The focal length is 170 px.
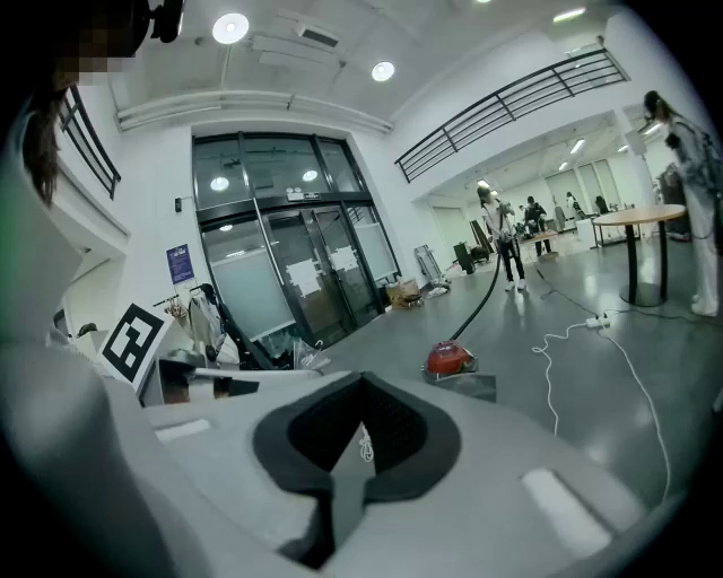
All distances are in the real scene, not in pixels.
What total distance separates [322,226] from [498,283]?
3445 mm

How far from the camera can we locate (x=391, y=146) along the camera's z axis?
14.138 feet

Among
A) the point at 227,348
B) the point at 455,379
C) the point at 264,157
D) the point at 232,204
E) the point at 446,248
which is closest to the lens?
the point at 455,379

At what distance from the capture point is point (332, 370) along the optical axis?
1982mm

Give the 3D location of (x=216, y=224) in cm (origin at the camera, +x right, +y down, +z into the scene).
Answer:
(-221.7, -97.7, 203.3)

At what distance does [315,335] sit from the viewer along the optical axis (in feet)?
8.99

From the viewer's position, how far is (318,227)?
3013 mm

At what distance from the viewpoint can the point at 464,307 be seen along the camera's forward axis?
232.6cm

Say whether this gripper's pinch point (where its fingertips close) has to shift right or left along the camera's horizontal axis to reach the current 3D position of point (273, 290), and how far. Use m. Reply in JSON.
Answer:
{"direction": "left", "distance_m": 1.361}

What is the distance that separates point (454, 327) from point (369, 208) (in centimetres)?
335.1

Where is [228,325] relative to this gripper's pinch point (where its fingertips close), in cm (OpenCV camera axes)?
(-150.8, 37.3, 151.8)

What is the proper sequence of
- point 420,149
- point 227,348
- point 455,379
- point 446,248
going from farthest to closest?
point 446,248
point 420,149
point 227,348
point 455,379

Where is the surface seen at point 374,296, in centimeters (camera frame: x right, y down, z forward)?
(25.5, 17.0, 353.4)

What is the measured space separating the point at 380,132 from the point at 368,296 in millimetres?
5155

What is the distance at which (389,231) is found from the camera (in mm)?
3972

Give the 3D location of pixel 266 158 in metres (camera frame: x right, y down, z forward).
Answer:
(-1.948, -2.631, 2.688)

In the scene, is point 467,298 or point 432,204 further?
point 432,204

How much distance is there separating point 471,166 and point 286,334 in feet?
17.13

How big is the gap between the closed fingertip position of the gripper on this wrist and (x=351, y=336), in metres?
2.96

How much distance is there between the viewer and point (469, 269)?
5.08m

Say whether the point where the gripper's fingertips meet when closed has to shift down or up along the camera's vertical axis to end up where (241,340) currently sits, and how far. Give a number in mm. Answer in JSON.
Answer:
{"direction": "down", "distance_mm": 547}

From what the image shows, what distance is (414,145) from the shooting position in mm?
3824

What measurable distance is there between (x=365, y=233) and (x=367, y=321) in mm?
1931

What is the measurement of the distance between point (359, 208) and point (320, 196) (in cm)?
107.8

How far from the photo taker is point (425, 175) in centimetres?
395.1

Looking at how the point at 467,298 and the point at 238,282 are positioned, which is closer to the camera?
the point at 238,282

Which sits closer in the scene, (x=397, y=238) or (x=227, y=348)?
(x=227, y=348)
